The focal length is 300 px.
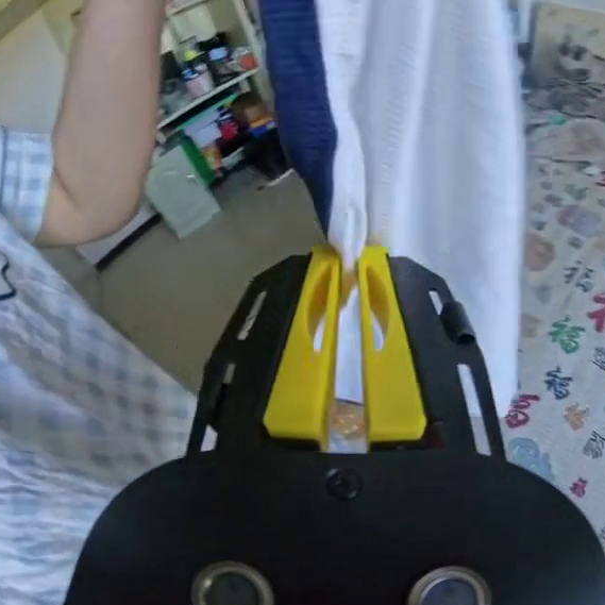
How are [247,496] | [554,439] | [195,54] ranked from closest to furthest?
[247,496], [554,439], [195,54]

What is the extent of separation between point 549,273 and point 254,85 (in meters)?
2.18

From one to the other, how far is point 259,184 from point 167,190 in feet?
2.50

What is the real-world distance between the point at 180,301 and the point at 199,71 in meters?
1.58

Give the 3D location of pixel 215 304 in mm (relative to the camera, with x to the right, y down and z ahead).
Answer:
(-525, 20, 1779)

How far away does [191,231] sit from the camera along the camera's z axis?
7.613 ft

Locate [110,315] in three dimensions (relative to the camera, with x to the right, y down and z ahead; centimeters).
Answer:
(-151.2, 14.4, 212.3)

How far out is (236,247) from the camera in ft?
6.58

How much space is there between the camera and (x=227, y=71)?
173.6 cm

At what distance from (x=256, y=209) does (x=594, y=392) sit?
2.19 meters

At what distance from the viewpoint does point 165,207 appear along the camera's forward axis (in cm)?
205.7

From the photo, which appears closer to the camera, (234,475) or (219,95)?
(234,475)

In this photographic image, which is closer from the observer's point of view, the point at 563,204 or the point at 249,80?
the point at 563,204

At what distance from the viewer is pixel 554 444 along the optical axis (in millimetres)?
474

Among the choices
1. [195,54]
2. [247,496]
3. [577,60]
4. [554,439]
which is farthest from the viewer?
[195,54]

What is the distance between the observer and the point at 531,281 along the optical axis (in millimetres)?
686

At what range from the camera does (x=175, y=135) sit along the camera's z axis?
182.5 centimetres

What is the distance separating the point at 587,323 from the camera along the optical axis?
21.86 inches

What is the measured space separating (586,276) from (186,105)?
2.27 m

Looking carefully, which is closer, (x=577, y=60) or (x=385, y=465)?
(x=385, y=465)

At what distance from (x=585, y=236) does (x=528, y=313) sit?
388mm

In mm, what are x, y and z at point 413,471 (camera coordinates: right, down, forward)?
(20, 33, 50)

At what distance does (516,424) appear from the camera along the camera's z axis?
0.54m
